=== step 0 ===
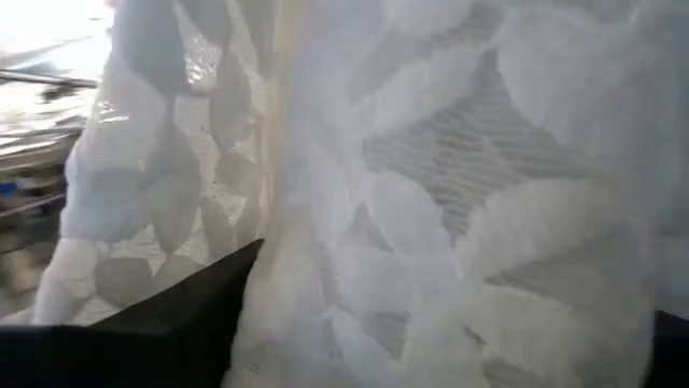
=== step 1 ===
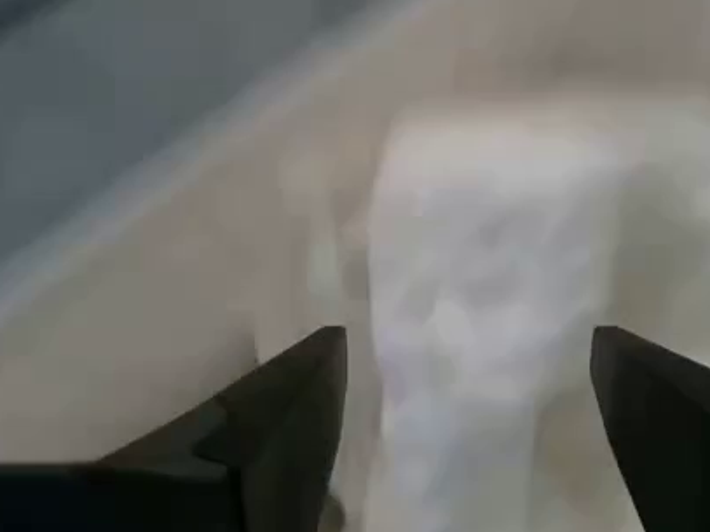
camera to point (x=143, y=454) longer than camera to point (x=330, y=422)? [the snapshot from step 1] no
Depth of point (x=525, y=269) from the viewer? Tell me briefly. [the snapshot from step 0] 2.2 inches or so.
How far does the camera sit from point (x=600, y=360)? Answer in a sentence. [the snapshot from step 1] It's roughly 3.8 inches from the lens.
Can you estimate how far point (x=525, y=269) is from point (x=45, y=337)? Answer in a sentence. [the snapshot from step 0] They're about 2.5 inches apart.
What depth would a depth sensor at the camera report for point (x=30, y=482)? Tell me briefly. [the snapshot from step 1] Roughly 1.5 inches.
